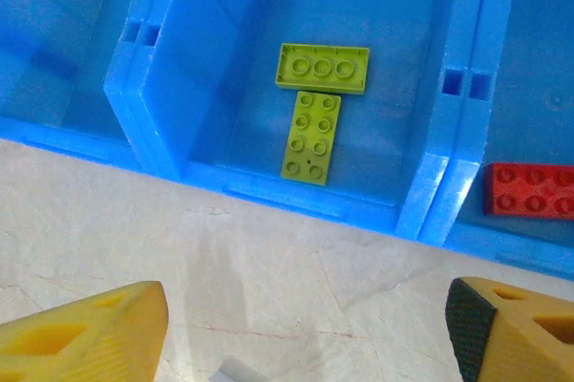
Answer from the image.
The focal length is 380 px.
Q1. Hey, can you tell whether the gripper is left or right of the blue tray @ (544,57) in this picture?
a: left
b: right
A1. a

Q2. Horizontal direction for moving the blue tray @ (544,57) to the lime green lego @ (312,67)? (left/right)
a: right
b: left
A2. b

